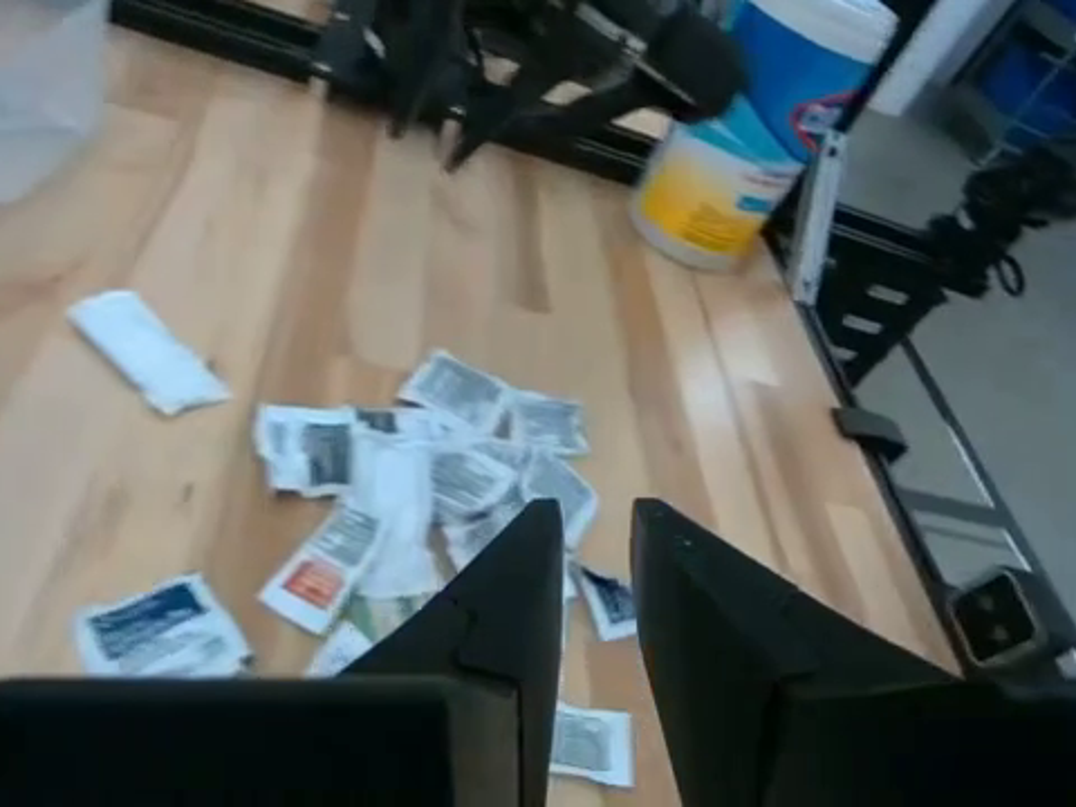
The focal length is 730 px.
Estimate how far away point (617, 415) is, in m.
0.446
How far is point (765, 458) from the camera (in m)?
0.469
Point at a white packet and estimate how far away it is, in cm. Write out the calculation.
Pixel: (178, 384)
Opposite edges: (126, 376), (169, 333)
Size in the image = sqrt((169 - 126)^2 + (376 - 333)^2) = 61 px
Real size ≈ 3.1 cm
Distance = focal length * real size / size in the image = 730 * 3.1 / 61 = 37.1 cm
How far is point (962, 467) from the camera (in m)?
2.099
